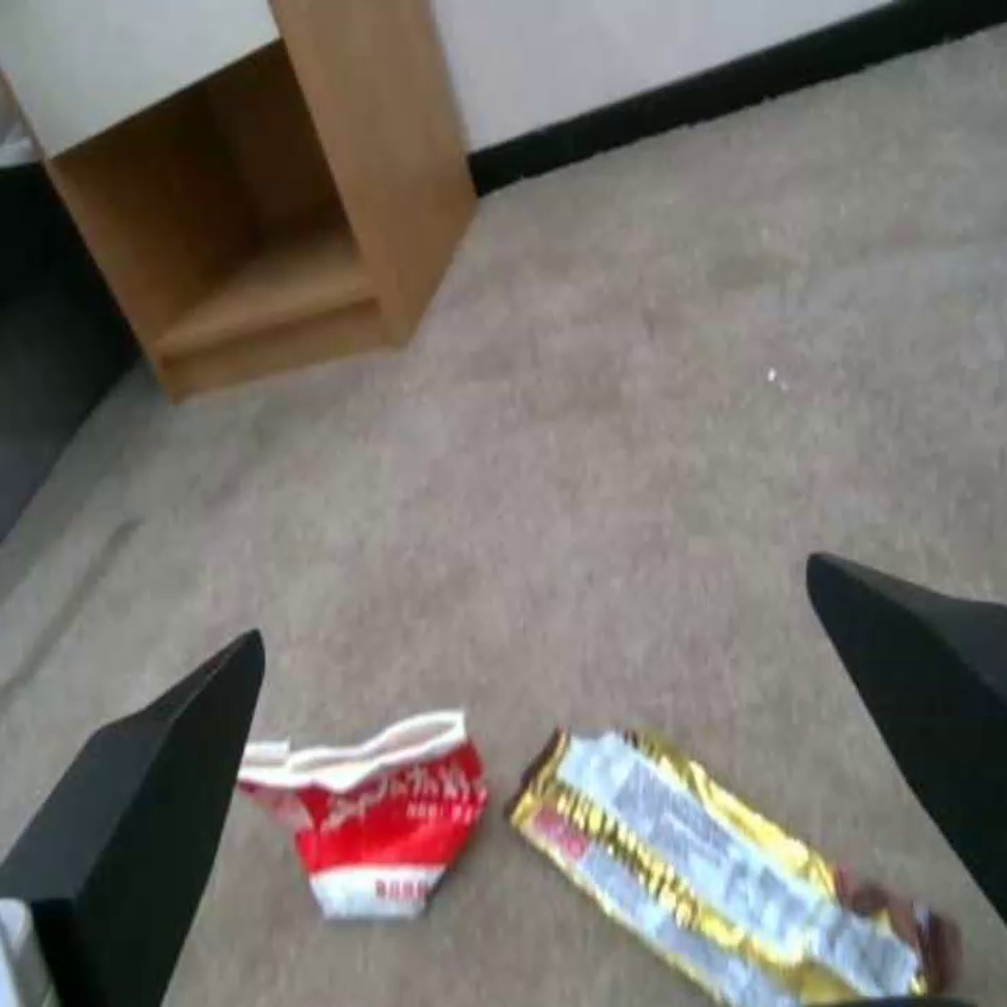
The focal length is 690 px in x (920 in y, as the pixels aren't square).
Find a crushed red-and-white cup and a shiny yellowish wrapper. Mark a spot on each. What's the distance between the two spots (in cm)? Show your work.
Crushed red-and-white cup: pixel (379, 803), depth ≈ 37.8 cm
Shiny yellowish wrapper: pixel (715, 869), depth ≈ 31.8 cm
Difference across the image ≈ 16.6 cm
Depth difference = 37.8 − 31.8 = 6.0 cm
Total distance = √(difference across the image² + depth difference²) = √(16.6² + 6.0²) = 17.7 cm
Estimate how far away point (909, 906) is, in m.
0.281
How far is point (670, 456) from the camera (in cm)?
51.1
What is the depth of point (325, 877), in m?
0.388
